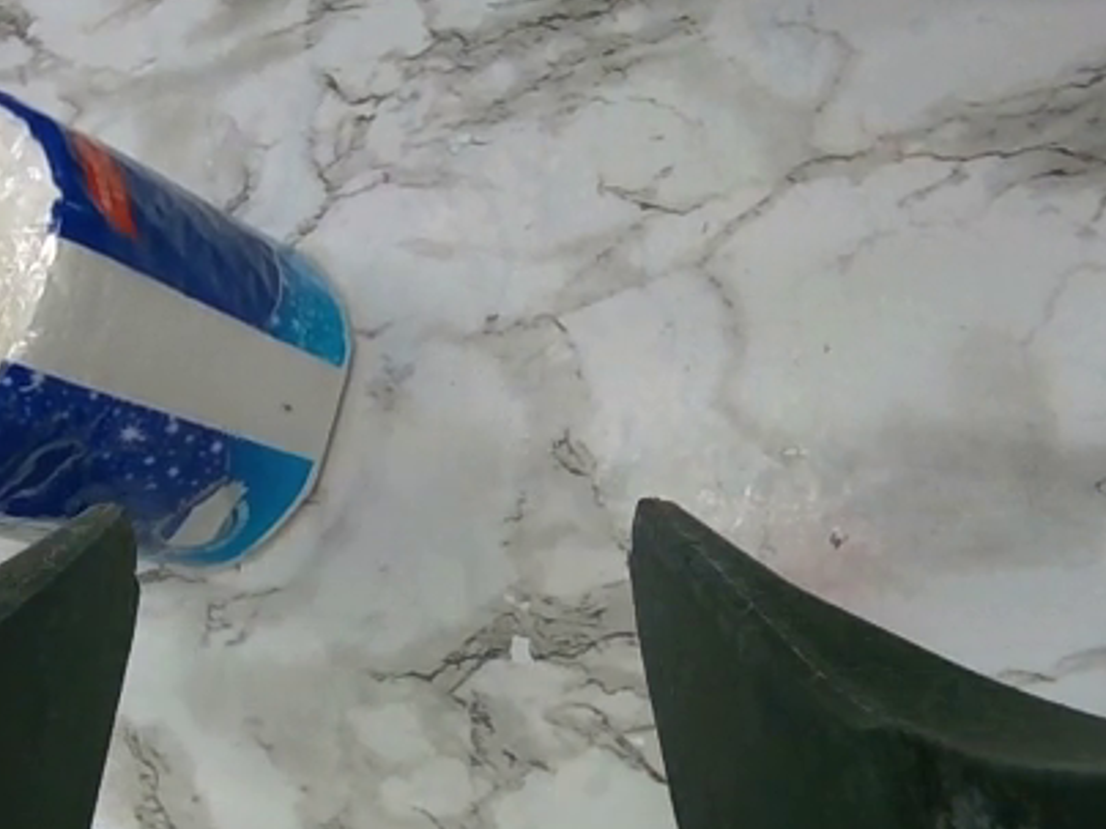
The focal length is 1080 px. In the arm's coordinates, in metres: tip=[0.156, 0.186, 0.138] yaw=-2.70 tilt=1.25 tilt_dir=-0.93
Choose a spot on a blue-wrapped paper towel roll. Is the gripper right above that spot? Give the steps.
Blue-wrapped paper towel roll: at (23, 332)
Where the gripper would land: (677, 619)
Gap right in the picture ≈ -0.098 m
Gap up in the picture ≈ 0.054 m
Picture right, in the arm's axes = (cos(yaw), sin(yaw)) = (cos(-2.70), sin(-2.70)) = (-0.904, -0.427)
Picture up, in the arm's axes = (-sin(yaw), cos(yaw)) = (0.427, -0.904)
Move = gap right × picture right + gap up × picture up = -0.098 × (-0.904, -0.427) + 0.054 × (0.427, -0.904) = (0.112, -0.007) m
Goal = tip + move = (0.156, 0.186) + (0.112, -0.007) = (0.268, 0.179) m
Length of the move = √(0.112² + (-0.007)²) = 0.112 m
Lined up (within 0.02 m)? 0.112 ≥ 0.02, so no
